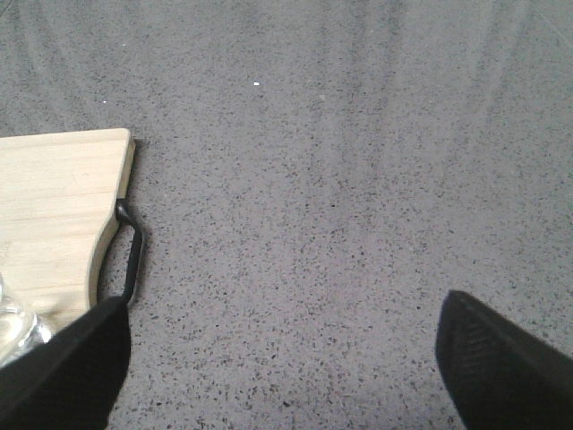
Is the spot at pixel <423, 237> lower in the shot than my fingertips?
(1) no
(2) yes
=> (1) no
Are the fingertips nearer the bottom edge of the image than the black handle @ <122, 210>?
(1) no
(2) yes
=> (2) yes
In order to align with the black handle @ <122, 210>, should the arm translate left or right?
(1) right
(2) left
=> (2) left
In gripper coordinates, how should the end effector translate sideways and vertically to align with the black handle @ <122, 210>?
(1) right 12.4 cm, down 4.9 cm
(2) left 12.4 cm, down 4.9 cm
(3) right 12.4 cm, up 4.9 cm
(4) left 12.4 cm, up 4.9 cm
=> (2) left 12.4 cm, down 4.9 cm
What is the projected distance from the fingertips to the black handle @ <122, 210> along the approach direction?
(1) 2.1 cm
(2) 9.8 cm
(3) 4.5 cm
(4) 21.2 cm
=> (4) 21.2 cm
